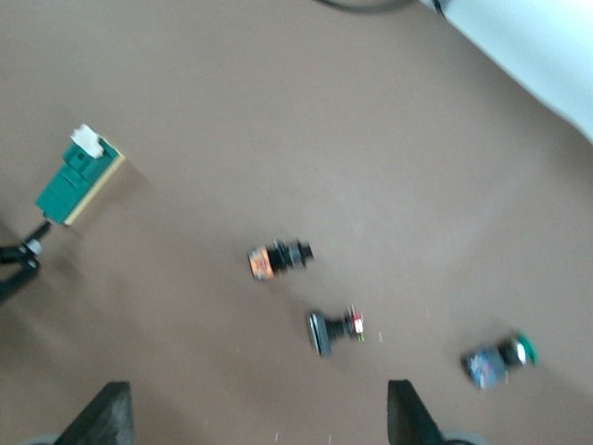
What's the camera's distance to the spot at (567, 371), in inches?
21.1
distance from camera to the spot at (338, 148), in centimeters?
56.5
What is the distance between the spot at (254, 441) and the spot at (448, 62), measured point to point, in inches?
21.4
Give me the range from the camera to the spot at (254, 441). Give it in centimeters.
55.5
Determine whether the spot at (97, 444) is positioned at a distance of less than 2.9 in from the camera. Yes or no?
no
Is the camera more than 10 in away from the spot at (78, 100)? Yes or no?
yes
